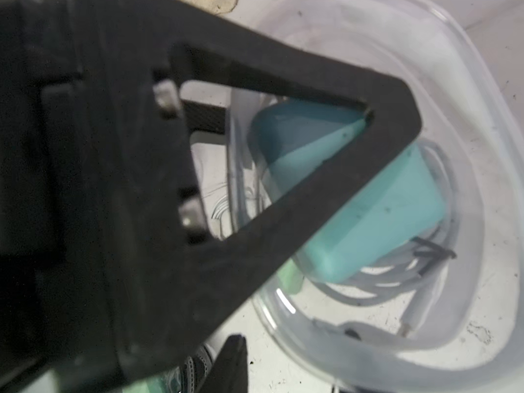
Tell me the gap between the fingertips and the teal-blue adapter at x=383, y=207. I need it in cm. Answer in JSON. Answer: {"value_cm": 4.7}
